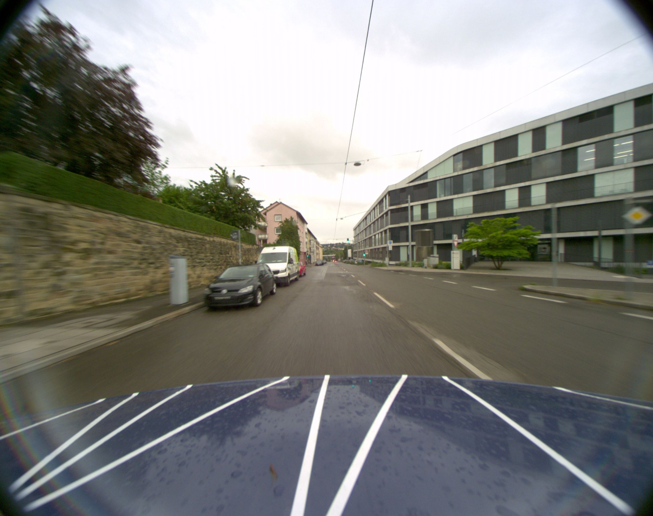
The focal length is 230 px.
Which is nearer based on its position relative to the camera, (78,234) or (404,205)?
(78,234)

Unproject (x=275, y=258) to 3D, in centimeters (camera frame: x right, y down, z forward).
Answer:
(-344, -11, 1514)

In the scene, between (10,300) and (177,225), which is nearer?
(10,300)

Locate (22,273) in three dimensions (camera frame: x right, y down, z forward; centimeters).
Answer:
(-747, 31, 562)

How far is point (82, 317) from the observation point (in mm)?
6627

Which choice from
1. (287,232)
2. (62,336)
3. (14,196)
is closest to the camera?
(62,336)

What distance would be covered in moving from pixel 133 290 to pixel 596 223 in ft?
135

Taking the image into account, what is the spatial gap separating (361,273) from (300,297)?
1737 cm

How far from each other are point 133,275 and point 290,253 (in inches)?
327

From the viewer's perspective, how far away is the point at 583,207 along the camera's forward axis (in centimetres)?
2617

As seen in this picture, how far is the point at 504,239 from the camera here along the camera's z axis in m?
21.5

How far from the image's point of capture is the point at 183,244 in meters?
12.0

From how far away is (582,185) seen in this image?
27.4 metres

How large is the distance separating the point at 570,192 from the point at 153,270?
42.3m

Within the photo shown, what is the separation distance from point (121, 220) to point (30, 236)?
2.84 metres

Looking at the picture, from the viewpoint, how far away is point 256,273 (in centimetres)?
891

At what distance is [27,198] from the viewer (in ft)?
20.0

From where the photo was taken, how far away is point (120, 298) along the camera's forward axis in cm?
804

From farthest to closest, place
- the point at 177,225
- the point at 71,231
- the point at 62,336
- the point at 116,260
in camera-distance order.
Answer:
the point at 177,225 > the point at 116,260 > the point at 71,231 > the point at 62,336

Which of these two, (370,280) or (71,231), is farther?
(370,280)

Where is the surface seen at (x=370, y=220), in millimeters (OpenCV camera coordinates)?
(12898, -12297, 69701)

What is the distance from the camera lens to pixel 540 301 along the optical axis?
892 centimetres

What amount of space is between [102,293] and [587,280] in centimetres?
2861
